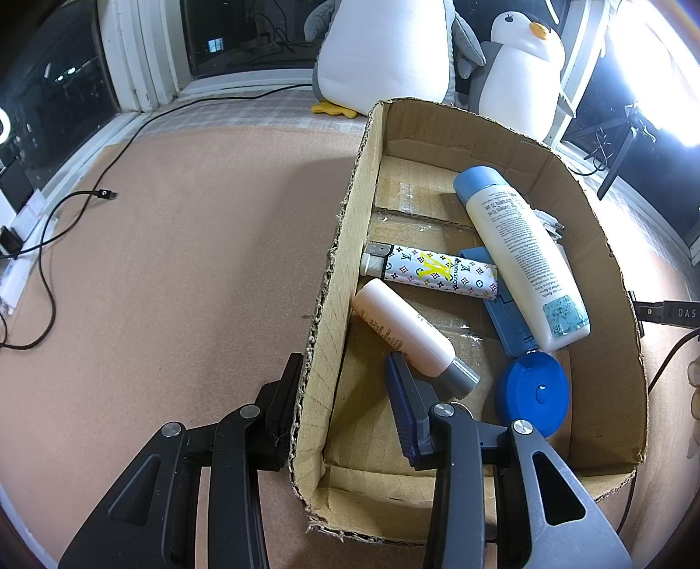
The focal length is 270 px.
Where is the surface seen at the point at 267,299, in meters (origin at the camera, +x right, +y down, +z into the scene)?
(-0.045, 0.004, 0.151)

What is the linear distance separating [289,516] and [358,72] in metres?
0.37

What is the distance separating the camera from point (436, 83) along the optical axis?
0.742 ft

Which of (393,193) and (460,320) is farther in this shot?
(393,193)

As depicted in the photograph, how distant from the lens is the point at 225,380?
4.97 inches

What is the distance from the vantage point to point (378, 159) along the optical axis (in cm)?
19.8

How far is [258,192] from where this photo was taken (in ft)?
0.64

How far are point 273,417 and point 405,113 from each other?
232 mm

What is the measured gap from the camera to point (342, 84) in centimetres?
24.2

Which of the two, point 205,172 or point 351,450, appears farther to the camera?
point 205,172

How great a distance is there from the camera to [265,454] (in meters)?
0.06

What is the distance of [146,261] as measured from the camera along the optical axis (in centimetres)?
16.0

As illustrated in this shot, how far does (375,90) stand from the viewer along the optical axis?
236 millimetres

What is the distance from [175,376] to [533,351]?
20.0cm

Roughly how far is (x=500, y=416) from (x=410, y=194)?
6.41 inches

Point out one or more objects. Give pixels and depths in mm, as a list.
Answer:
- light-blue cap (479, 182): 165 mm
- round blue lid (532, 392): 108 mm
- white monogram-patterned lighter (433, 274): 142 mm
- grey cap (459, 378): 110 mm

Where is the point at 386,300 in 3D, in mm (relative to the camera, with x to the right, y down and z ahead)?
(19, 4, 124)

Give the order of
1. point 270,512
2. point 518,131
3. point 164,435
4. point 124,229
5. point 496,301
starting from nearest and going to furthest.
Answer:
point 164,435, point 270,512, point 496,301, point 124,229, point 518,131
